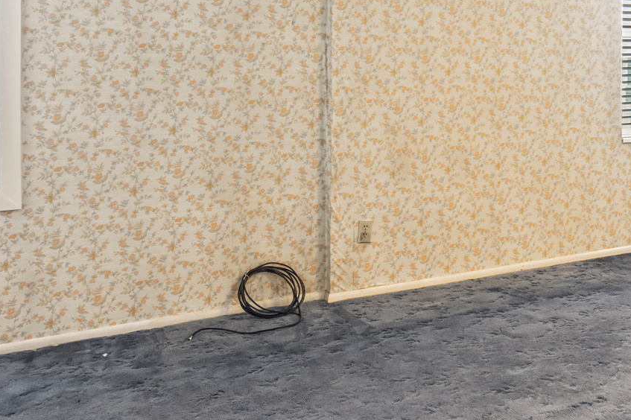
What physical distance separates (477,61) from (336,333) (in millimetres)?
1604

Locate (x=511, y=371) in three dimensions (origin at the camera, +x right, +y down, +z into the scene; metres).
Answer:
(0.77, 0.63, 2.72)

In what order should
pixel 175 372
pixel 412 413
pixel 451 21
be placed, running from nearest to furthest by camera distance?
pixel 412 413
pixel 175 372
pixel 451 21

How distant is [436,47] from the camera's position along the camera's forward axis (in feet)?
11.8

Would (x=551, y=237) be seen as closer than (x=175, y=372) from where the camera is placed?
No

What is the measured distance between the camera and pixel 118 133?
335cm

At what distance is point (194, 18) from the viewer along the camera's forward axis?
10.9 feet

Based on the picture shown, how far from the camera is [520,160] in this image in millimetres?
3827

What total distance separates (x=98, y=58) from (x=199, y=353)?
1.34m

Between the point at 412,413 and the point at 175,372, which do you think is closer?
the point at 412,413

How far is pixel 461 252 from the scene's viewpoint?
151 inches

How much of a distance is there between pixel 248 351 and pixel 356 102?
1.26m

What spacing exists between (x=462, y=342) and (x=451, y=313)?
358 mm

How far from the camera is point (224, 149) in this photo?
3461mm

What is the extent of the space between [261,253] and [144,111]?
0.87 metres

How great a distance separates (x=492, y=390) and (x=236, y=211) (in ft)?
5.05

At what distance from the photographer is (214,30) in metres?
3.35

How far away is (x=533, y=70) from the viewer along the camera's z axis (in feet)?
12.3

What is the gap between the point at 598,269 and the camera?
3827mm

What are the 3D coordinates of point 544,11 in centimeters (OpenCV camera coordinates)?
(131, -114, 371)

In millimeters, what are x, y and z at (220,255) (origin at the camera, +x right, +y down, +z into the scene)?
(-414, 195, 3557)

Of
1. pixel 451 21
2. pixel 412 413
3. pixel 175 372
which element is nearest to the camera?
pixel 412 413

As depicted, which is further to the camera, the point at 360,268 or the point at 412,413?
the point at 360,268
